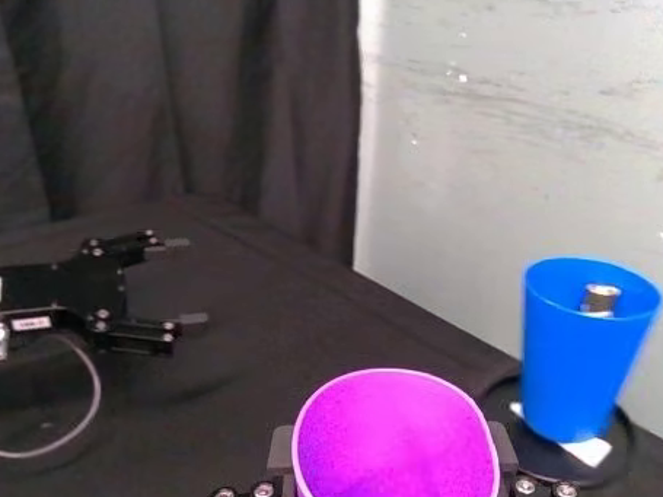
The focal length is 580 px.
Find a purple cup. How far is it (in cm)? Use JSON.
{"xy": [394, 452], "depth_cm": 16.7}
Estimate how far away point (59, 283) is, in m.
0.388
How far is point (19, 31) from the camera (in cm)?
69.1
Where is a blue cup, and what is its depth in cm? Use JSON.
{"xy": [577, 354], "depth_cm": 26.3}
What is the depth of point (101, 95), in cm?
77.7
